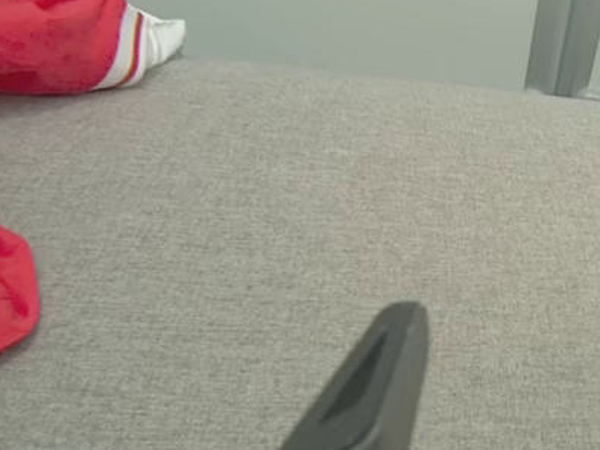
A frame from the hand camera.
[request] Point (368, 283) vs point (155, 120), which is nearer the lens?
A. point (368, 283)
B. point (155, 120)
[reply] A
[request] Quick one: depth of point (195, 351)?
A. 39.0 cm
B. 9.1 cm
C. 14.7 cm
D. 24.0 cm
[reply] D
[request] Would you say point (214, 126) sits under 20 cm away from the camera?
A. No
B. Yes
[reply] A
[request] From where this photo was taken, how far away is point (526, 84)?
A. 74.0 cm
B. 136.3 cm
[reply] A
